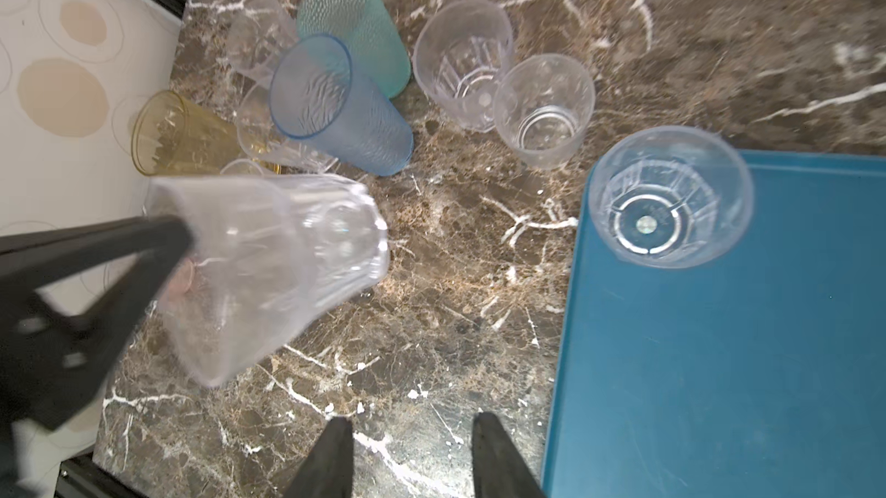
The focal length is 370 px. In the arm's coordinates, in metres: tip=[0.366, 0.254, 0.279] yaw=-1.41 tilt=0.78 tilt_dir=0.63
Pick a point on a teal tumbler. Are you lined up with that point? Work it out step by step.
Teal tumbler: at (364, 26)
Going straight down, the gripper lands at: (533, 347)
Gap right in the image ≈ -0.114 m
Gap up in the image ≈ 0.255 m
Image right, in the arm's axes = (cos(yaw), sin(yaw)) = (cos(-1.41), sin(-1.41)) = (0.160, -0.987)
Image up, in the arm's axes = (-sin(yaw), cos(yaw)) = (0.987, 0.160)
Move = gap right × image right + gap up × image up = -0.114 × (0.160, -0.987) + 0.255 × (0.987, 0.160) = (0.233, 0.153) m
New position = tip + move = (0.366, 0.254) + (0.233, 0.153) = (0.599, 0.407) m
Distance to move = √(0.233² + 0.153²) = 0.279 m
Lined up (within 0.02 m)? 0.279 ≥ 0.02, so no
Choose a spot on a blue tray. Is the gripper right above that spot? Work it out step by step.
Blue tray: at (745, 426)
Going straight down, the gripper lands at: (533, 347)
Gap right in the image ≈ 0.142 m
Gap up in the image ≈ -0.044 m
Image right, in the arm's axes = (cos(yaw), sin(yaw)) = (cos(-1.41), sin(-1.41)) = (0.160, -0.987)
Image up, in the arm's axes = (-sin(yaw), cos(yaw)) = (0.987, 0.160)
Move = gap right × image right + gap up × image up = 0.142 × (0.160, -0.987) + (-0.044) × (0.987, 0.160) = (-0.021, -0.147) m
New position = tip + move = (0.366, 0.254) + (-0.021, -0.147) = (0.345, 0.107) m
Distance to move = √((-0.021)² + (-0.147)²) = 0.148 m
Lined up (within 0.02 m)? 0.148 ≥ 0.02, so no
